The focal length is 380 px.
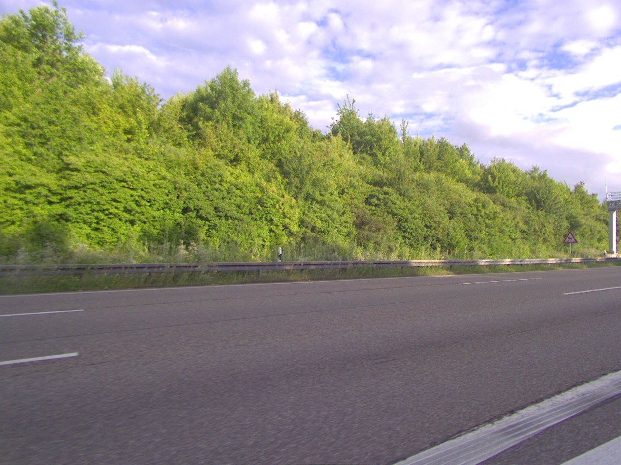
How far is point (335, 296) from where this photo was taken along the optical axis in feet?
31.3

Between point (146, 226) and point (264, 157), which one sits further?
point (264, 157)

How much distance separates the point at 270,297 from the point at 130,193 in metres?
11.9

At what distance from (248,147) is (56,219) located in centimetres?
1214

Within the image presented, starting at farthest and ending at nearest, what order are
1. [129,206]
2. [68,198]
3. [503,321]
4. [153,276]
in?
[129,206]
[68,198]
[153,276]
[503,321]

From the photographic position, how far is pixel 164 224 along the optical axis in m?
18.5

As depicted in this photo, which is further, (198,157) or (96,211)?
(198,157)

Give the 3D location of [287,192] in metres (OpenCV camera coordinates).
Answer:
(-1.35, -2.28, 22.37)

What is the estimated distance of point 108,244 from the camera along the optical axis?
17.4m

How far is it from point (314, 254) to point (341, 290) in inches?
282

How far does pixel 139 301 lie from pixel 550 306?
921 centimetres

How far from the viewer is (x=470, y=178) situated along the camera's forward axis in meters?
47.5

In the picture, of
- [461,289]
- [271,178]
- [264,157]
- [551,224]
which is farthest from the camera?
[551,224]

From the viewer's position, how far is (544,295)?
10.0 m

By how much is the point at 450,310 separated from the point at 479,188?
3490cm

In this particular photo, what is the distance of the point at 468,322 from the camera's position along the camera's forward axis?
21.4ft

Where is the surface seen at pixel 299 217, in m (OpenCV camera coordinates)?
(-0.65, -0.84, 23.05)

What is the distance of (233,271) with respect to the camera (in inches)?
582

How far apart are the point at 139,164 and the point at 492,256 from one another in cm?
2456

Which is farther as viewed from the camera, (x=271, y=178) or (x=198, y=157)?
(x=271, y=178)

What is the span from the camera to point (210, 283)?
1294 cm

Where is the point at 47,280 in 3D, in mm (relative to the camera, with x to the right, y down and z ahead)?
(-7678, 1350, 11555)

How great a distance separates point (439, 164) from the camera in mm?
48672
